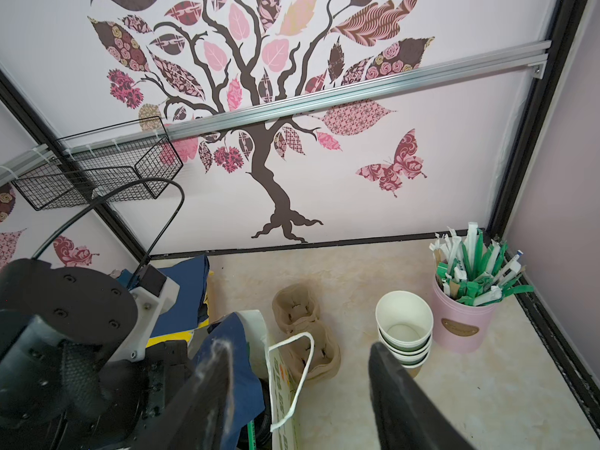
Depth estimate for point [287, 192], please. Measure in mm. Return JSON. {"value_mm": 765}
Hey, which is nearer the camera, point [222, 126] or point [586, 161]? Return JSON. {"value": "point [586, 161]"}
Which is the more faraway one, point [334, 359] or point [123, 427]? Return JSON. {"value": "point [334, 359]"}
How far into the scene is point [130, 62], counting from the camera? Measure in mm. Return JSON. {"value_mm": 566}
